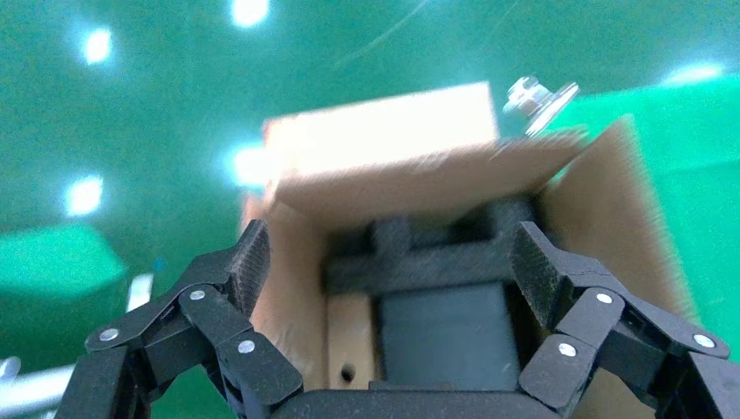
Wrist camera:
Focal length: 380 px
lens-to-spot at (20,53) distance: 0.52 meters
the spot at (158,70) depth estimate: 0.49 meters
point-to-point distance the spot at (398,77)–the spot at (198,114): 0.25 meters
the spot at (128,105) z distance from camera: 0.49 meters
